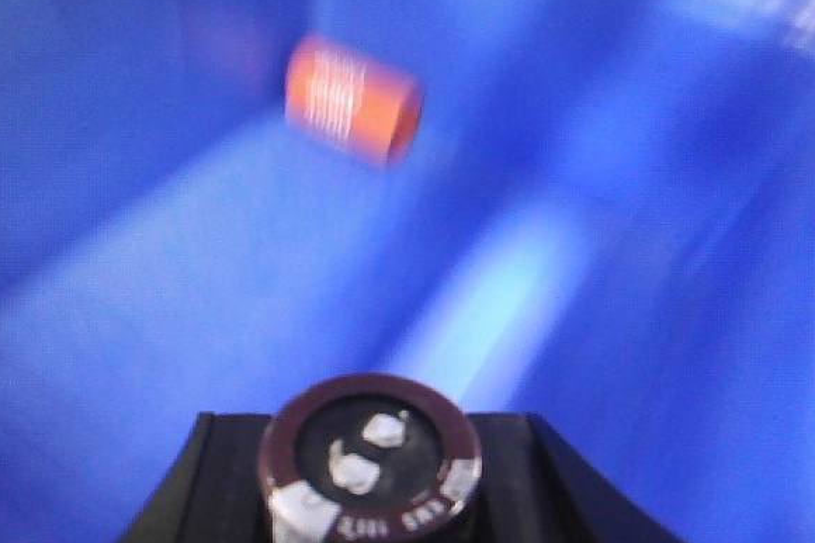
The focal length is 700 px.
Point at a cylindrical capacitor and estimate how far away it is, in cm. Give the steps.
Pixel: (370, 460)
Edges: (266, 505), (471, 505)
Size in pixels = 471 - 266 = 205 px
True size: about 2.4 cm
Distance = focal length * true size / size in pixels = 700 * 2.4 / 205 = 8.2 cm
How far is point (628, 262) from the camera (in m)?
0.43
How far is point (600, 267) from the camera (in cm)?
42.5
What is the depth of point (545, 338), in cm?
37.7
